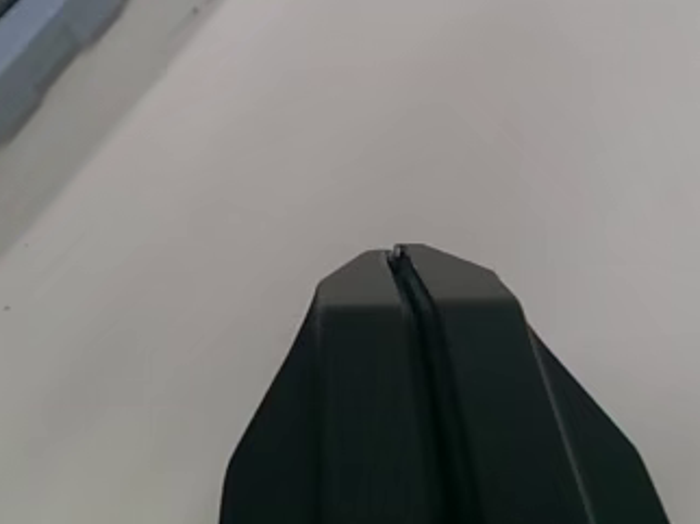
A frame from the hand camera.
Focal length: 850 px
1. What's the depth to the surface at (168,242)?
6.7 inches
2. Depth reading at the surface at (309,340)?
3.0 inches
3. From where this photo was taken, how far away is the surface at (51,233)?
6.7 inches
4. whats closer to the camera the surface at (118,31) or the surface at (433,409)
The surface at (433,409)
